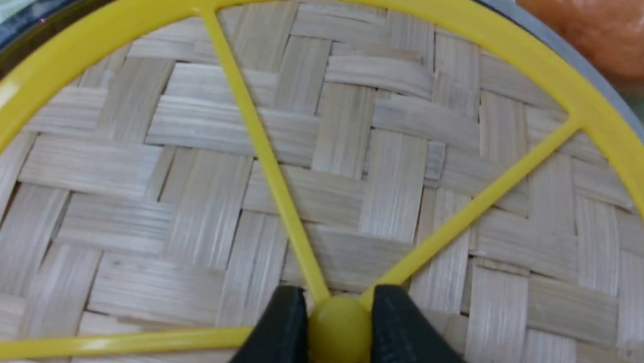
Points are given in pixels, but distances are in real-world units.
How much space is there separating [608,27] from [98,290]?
21.6 cm

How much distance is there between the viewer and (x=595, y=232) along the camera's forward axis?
5.29 inches

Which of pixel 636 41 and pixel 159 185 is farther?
pixel 636 41

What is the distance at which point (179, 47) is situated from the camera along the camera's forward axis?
0.146 meters

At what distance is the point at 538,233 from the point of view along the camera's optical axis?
13.2 centimetres

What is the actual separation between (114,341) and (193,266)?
21 mm

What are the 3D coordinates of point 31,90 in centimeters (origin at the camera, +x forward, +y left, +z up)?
(13.8, 7.0, 2.2)

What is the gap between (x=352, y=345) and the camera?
109 millimetres

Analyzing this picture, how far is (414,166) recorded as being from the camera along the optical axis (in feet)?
0.445

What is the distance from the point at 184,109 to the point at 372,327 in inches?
2.73

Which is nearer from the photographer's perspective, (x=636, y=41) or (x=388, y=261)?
(x=388, y=261)

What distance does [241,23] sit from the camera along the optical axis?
0.493ft

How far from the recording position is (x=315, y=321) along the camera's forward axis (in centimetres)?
11.2

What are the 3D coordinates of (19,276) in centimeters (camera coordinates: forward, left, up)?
(12.3, 6.5, -2.0)

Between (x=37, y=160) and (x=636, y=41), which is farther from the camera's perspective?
(x=636, y=41)

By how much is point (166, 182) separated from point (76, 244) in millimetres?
23

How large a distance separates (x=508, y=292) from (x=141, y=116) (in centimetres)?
9.4

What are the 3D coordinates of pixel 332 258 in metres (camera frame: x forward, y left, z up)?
(0.126, -0.002, -0.017)

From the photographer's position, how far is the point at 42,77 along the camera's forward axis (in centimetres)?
14.0

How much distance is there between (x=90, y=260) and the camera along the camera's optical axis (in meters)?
0.124
